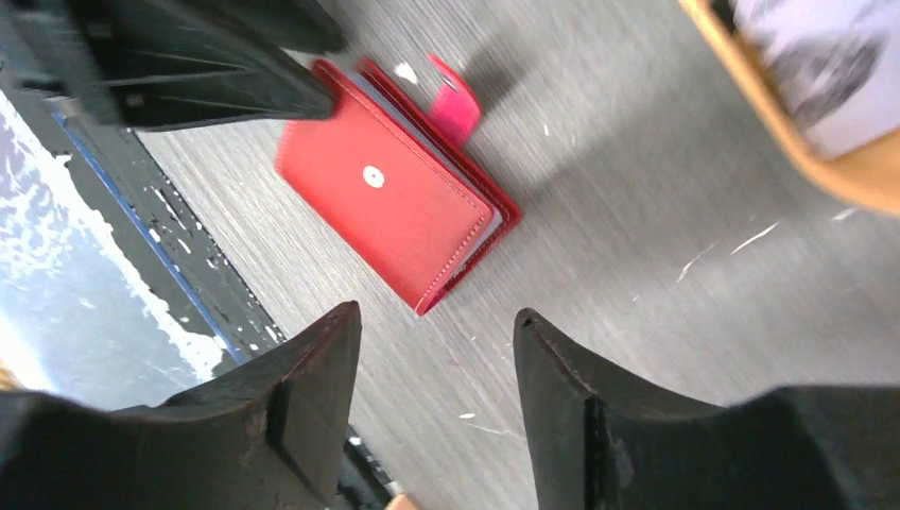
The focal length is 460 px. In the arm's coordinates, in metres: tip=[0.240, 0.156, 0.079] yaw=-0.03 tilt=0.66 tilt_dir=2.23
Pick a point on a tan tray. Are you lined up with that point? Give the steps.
Tan tray: at (861, 177)
Where the gripper would land if lowered straight down: (508, 245)
Error right in the picture ≈ 0.108 m
Error up in the picture ≈ 0.047 m
Picture right, in the arm's axes = (cos(yaw), sin(yaw)) = (cos(-0.03), sin(-0.03)) = (1.000, -0.030)
Picture up, in the arm's axes = (-sin(yaw), cos(yaw)) = (0.030, 1.000)
Move = error right × picture right + error up × picture up = 0.108 × (1.000, -0.030) + 0.047 × (0.030, 1.000) = (0.109, 0.044) m
Goal = tip + move = (0.240, 0.156) + (0.109, 0.044) = (0.349, 0.200) m
Length of the move = √(0.109² + 0.044²) = 0.118 m
Lined up (within 0.02 m)? 0.118 ≥ 0.02, so no
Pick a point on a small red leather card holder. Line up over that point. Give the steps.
Small red leather card holder: at (373, 164)
Where the gripper would land if lowered straight down: (508, 245)
Error right in the picture ≈ -0.054 m
Error up in the picture ≈ 0.037 m
Picture right, in the arm's axes = (cos(yaw), sin(yaw)) = (cos(-0.03), sin(-0.03)) = (1.000, -0.030)
Picture up, in the arm's axes = (-sin(yaw), cos(yaw)) = (0.030, 1.000)
Move = error right × picture right + error up × picture up = -0.054 × (1.000, -0.030) + 0.037 × (0.030, 1.000) = (-0.053, 0.039) m
Goal = tip + move = (0.240, 0.156) + (-0.053, 0.039) = (0.187, 0.195) m
Length of the move = √((-0.053)² + 0.039²) = 0.066 m
Already lined up (within 0.02 m)? 0.066 ≥ 0.02, so no
